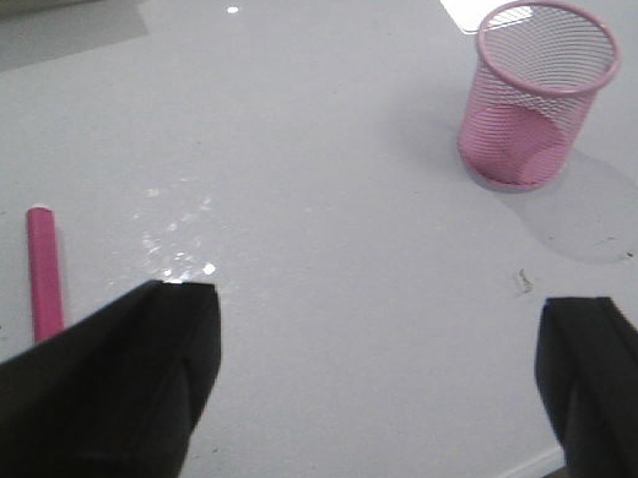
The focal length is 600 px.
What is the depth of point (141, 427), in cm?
7.4
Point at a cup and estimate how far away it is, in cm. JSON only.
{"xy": [547, 56], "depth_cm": 41.5}
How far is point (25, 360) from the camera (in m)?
0.080
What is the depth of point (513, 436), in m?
0.331
